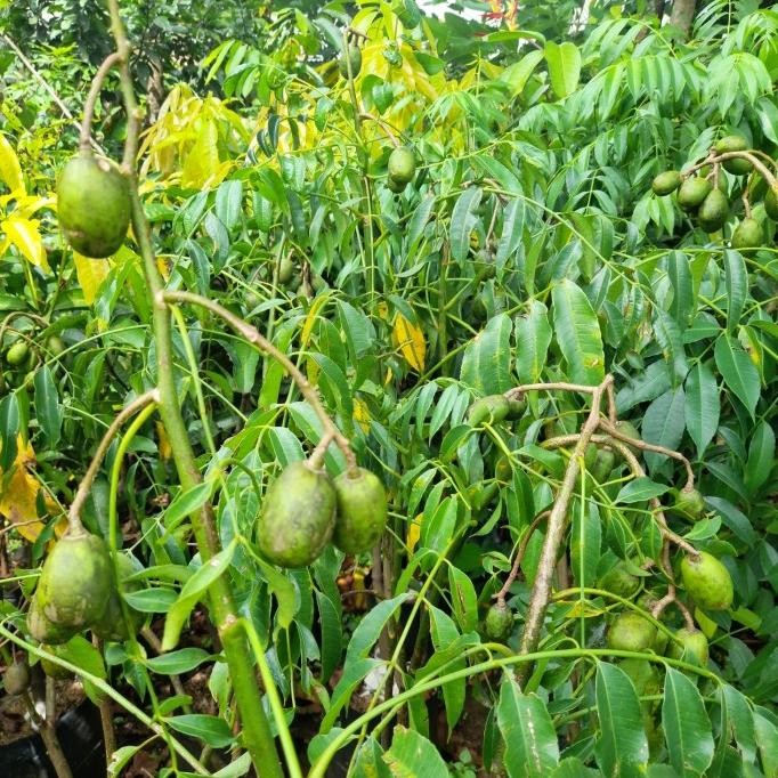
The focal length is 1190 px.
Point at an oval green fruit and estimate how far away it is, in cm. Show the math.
Location: (94, 205)
Edges: (86, 152), (100, 257)
Size in pixels = √((100 - 86)² + (257 - 152)²) = 106 px
Real size ≈ 6.1 cm
Distance from the camera = focal length · real size / size in pixels = 1190 · 6.1 / 106 = 68.5 cm
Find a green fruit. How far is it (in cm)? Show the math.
Location: (297, 516)
Edges: (282, 566), (310, 468)
Size in pixels = √((310 - 282)² + (566 - 468)²) = 102 px
Real size ≈ 5.9 cm
Distance from the camera = focal length · real size / size in pixels = 1190 · 5.9 / 102 = 68.8 cm
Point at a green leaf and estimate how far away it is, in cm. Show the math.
Location: (618, 724)
Edges: (610, 664), (626, 777)
Size in pixels = √((626 - 610)² + (777 - 664)²) = 114 px
Real size ≈ 7.6 cm
Distance from the camera = focal length · real size / size in pixels = 1190 · 7.6 / 114 = 79.3 cm
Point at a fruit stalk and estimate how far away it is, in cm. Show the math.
Location: (276, 356)
Edges: (167, 290), (356, 463)
Size in pixels = √((356 - 167)² + (463 - 290)²) = 256 px
Real size ≈ 14.5 cm
Distance from the camera = focal length · real size / size in pixels = 1190 · 14.5 / 256 = 67.4 cm
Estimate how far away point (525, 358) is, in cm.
107.8
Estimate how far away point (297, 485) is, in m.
0.680
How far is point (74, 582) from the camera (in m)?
0.688
